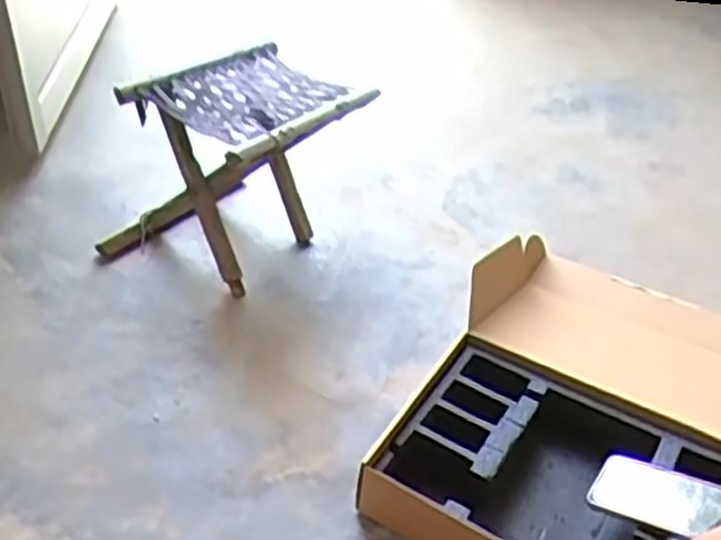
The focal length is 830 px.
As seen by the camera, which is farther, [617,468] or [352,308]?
[352,308]

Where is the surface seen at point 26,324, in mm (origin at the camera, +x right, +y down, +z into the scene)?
(-480, 79, 1186)

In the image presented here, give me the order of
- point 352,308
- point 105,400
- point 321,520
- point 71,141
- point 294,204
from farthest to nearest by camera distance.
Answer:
point 71,141
point 294,204
point 352,308
point 105,400
point 321,520

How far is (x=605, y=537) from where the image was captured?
0.933 metres

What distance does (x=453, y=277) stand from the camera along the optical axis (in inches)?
53.28

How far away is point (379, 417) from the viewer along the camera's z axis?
109.3cm

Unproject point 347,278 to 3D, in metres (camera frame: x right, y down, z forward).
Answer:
(-0.021, 0.013, 1.310)

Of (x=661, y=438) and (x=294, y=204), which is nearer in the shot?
(x=661, y=438)

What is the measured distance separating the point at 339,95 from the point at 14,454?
69.0 centimetres

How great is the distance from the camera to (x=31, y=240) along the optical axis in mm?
1322

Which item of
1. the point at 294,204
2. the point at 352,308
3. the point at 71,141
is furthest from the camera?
the point at 71,141

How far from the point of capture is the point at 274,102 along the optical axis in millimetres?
1270

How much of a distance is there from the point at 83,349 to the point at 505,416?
1.899 feet

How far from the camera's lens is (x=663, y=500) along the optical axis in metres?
0.961

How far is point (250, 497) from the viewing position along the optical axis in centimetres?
97.1

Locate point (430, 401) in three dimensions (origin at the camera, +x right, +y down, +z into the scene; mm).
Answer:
(84, 158, 1001)

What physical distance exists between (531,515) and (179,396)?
18.36 inches

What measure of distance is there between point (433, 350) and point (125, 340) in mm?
441

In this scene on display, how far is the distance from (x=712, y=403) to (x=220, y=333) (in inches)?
29.61

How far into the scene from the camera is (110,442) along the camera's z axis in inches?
39.88

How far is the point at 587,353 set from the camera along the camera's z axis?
1271 millimetres

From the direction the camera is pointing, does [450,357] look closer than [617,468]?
No

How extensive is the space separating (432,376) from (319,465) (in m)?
0.178
